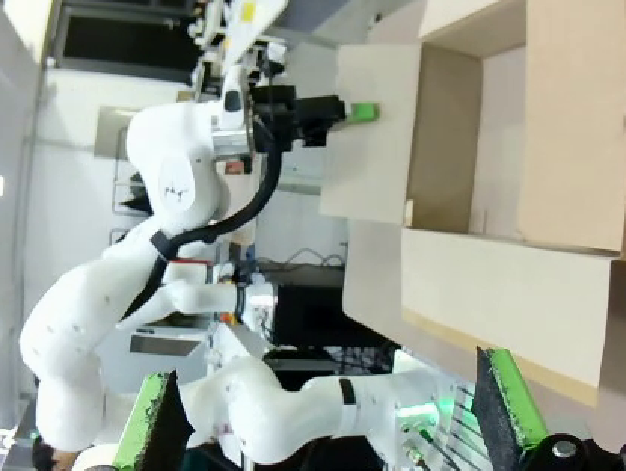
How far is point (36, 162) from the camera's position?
552.5cm

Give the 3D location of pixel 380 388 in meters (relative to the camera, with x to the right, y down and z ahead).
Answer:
(0.124, 0.279, 0.973)

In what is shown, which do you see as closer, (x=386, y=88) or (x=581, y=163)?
(x=581, y=163)

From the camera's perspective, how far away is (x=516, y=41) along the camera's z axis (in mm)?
619

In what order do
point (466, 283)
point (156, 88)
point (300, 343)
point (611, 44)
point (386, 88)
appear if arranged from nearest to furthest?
point (611, 44), point (466, 283), point (386, 88), point (300, 343), point (156, 88)

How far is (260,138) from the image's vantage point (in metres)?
0.730

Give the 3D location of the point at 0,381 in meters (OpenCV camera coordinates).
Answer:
(-2.990, 1.382, 4.556)

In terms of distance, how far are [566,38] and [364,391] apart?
70.5 cm

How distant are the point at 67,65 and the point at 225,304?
185.39 inches

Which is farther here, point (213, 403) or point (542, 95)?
point (213, 403)

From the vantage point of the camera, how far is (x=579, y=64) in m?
0.412

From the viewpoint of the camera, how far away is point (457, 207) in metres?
0.706

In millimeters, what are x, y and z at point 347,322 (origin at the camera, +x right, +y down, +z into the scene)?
(136, 340, 2137)

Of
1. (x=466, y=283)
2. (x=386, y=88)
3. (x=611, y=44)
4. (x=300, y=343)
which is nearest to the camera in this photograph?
(x=611, y=44)

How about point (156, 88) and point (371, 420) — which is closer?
point (371, 420)

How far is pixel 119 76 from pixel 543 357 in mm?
6090

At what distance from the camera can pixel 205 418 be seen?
2.983 feet

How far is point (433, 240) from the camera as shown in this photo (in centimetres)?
62.4

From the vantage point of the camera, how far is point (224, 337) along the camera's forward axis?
2423mm

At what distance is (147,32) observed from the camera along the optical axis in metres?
5.747

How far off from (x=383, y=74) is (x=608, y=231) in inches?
16.65

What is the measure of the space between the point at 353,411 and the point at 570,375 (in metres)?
0.573

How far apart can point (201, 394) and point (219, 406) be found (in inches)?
1.51
